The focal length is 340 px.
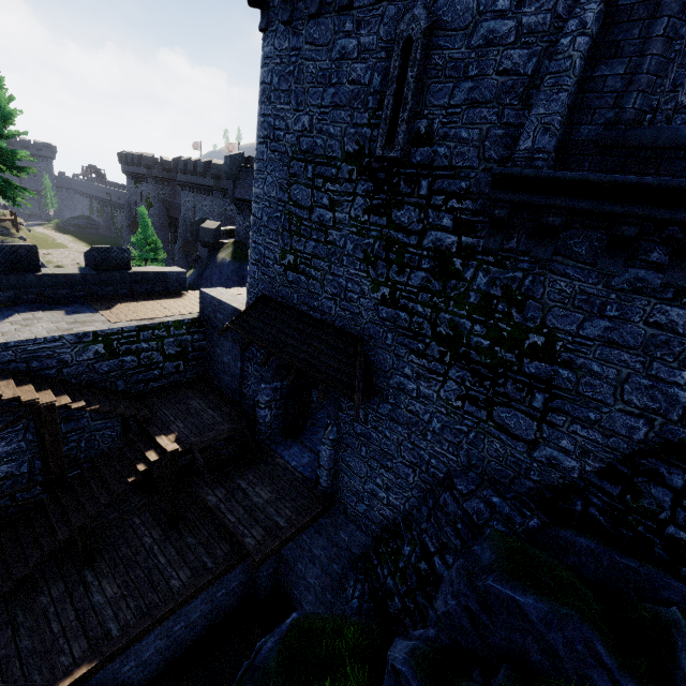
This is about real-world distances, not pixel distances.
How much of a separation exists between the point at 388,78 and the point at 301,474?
37.4ft

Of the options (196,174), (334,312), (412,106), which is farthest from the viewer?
(196,174)

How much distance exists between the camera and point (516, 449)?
7.12 metres

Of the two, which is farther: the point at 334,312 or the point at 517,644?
the point at 334,312

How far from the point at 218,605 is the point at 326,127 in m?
16.0

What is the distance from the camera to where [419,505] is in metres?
8.89

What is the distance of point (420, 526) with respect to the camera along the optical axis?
28.5 ft

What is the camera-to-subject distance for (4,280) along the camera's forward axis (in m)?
11.7

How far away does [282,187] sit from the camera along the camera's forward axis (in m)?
10.1

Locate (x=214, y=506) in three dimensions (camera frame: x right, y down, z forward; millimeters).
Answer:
(-3746, 4781, 10031)

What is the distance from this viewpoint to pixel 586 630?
4.69m

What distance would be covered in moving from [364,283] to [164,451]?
808cm

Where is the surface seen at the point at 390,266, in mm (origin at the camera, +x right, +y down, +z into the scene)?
(1146, -1842, 8242)

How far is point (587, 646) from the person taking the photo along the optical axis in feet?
15.3

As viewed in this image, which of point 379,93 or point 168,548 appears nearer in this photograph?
point 379,93

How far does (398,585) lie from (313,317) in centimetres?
746

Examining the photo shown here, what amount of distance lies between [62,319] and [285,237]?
8.16m

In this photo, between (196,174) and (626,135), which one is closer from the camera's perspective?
(626,135)

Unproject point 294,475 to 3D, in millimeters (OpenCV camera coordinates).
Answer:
(-1666, 4523, 11719)

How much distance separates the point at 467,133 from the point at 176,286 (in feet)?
46.5

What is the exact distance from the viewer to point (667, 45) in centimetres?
509

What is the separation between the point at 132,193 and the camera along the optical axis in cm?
6044

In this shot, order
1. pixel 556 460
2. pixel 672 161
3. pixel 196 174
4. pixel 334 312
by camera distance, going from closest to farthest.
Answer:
1. pixel 672 161
2. pixel 556 460
3. pixel 334 312
4. pixel 196 174
